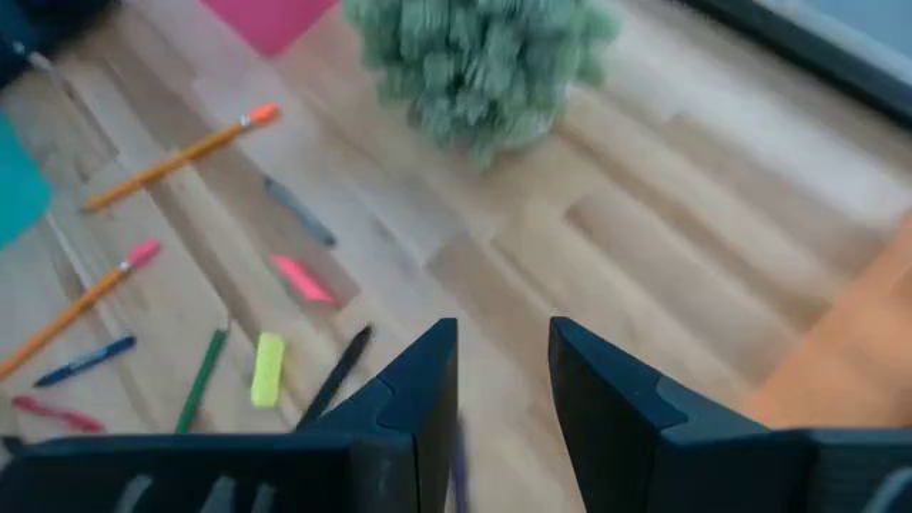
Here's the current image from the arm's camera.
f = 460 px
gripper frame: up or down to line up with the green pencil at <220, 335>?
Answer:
down
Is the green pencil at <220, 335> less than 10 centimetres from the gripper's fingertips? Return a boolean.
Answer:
false
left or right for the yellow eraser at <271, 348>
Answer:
left
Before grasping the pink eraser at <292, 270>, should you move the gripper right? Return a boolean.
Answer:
false
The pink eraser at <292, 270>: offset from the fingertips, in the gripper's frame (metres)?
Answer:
left by 0.134 metres, down by 0.068 metres, forward by 0.208 metres
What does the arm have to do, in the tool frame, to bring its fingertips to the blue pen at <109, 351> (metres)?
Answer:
left by 0.289 metres, down by 0.137 metres, forward by 0.212 metres
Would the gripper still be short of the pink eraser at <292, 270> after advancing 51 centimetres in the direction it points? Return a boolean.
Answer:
false
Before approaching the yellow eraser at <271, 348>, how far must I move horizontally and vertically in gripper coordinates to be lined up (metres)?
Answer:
left by 0.147 metres, down by 0.117 metres
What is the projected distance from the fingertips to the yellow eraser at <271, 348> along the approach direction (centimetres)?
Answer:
18.4 centimetres
